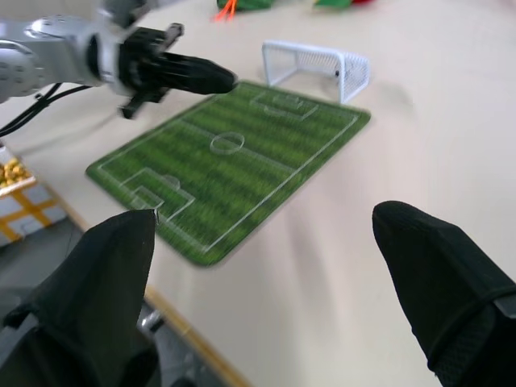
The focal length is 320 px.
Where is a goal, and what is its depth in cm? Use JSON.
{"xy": [351, 66], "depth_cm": 34.1}
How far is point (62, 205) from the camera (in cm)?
29.7
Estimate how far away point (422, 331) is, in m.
0.08
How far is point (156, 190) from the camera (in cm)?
29.1
